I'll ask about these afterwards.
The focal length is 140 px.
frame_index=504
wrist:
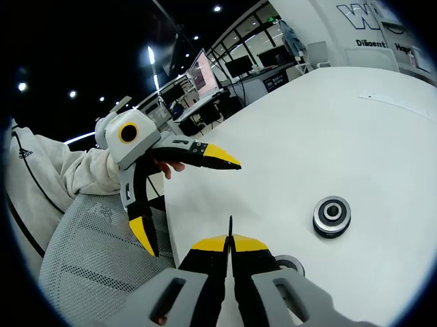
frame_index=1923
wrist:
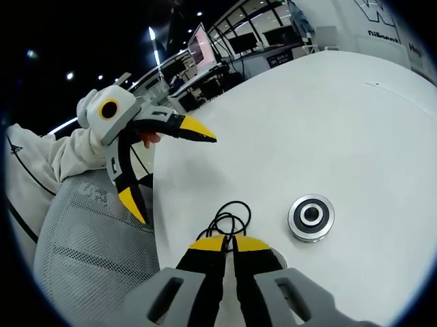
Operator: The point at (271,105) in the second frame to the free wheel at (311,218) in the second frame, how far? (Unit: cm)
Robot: roughly 26.2 cm
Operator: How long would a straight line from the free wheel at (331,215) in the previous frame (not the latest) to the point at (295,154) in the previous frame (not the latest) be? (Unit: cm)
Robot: roughly 13.8 cm
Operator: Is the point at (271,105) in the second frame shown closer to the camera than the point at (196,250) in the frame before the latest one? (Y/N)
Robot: N
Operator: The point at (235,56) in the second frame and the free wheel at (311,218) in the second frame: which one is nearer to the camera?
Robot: the free wheel at (311,218) in the second frame
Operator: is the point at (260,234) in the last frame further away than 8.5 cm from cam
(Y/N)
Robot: Y
